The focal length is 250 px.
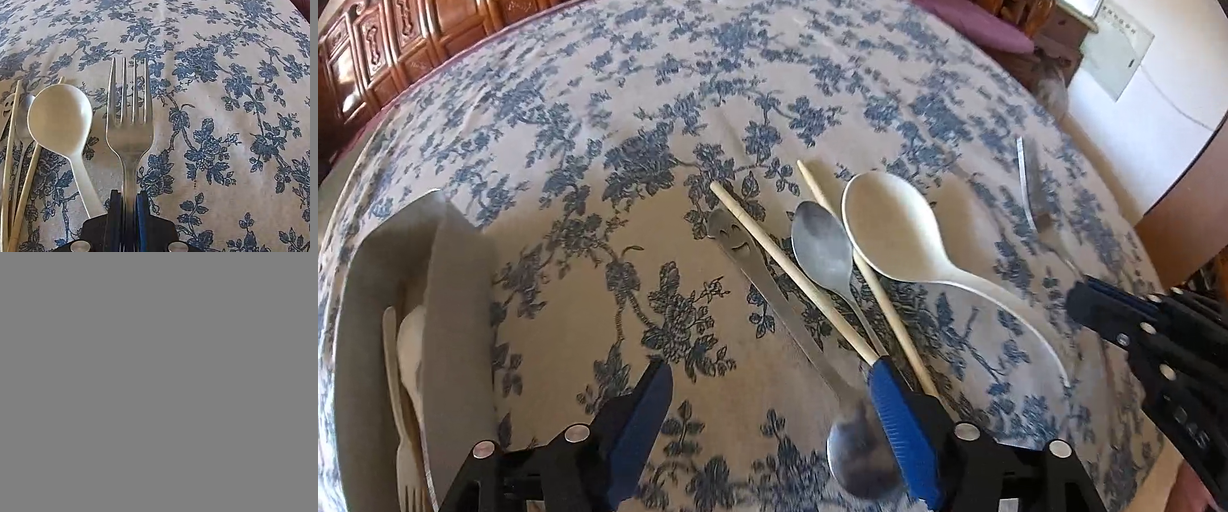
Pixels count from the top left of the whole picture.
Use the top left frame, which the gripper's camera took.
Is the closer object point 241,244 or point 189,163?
point 241,244

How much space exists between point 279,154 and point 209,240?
0.298 ft

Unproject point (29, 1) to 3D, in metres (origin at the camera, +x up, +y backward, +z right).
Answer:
(0.264, -0.427, -0.254)

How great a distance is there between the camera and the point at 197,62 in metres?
0.259

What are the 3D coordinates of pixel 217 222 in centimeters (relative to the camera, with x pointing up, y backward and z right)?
(-6.3, -15.4, 4.2)

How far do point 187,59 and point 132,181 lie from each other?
172 mm

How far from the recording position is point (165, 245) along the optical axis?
8.1 centimetres

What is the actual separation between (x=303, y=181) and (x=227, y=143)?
71 millimetres

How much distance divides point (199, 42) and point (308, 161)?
0.180m

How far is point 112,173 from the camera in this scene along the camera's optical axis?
0.179m

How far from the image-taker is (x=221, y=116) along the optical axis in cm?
20.9

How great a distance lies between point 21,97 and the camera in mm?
236

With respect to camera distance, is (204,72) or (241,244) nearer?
(241,244)

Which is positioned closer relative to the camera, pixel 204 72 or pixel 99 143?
pixel 99 143

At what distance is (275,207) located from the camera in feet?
0.514

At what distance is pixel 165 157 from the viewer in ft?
0.609

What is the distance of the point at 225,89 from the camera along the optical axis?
0.231m
